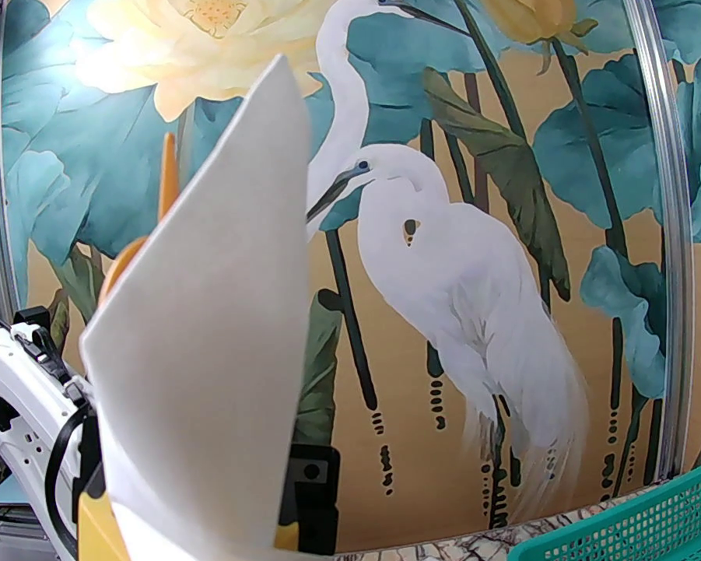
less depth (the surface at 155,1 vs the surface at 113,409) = The surface at 113,409.
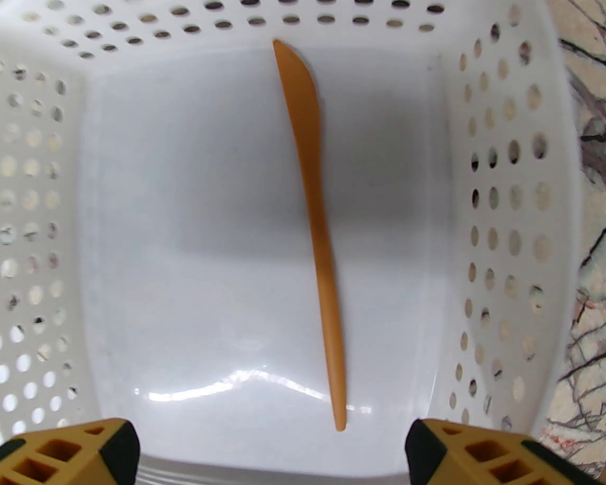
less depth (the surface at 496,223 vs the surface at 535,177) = The surface at 535,177.
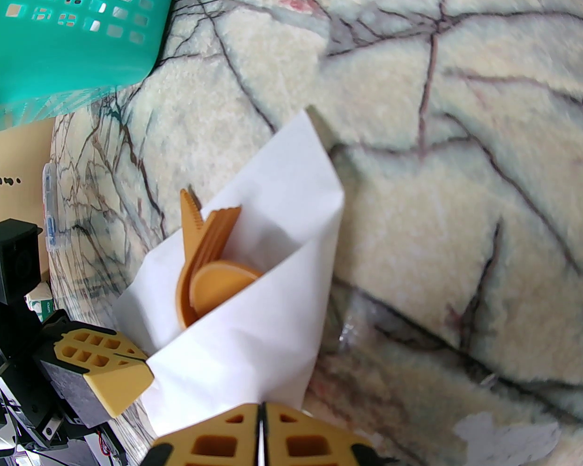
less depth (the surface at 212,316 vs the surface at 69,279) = The surface at 212,316.
